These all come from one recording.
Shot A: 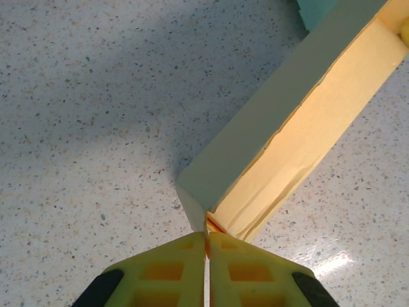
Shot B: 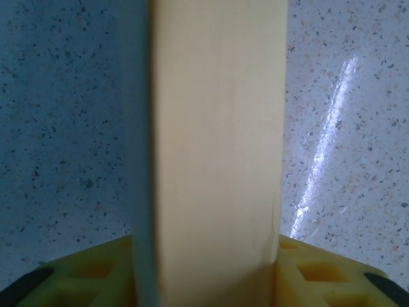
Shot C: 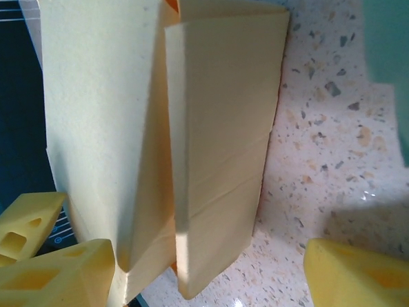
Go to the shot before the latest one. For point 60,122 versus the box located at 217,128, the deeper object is point 60,122.
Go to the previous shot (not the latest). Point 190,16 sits 2.0 inches from the camera.
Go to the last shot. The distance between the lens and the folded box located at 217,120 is 2.9 inches.
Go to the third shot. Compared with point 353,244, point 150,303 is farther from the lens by 12.2 inches.
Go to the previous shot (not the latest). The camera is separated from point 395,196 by 6.9 inches.
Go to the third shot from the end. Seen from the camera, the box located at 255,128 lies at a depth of 4.3 inches.
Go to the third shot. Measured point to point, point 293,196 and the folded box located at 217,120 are 1.9 inches apart.
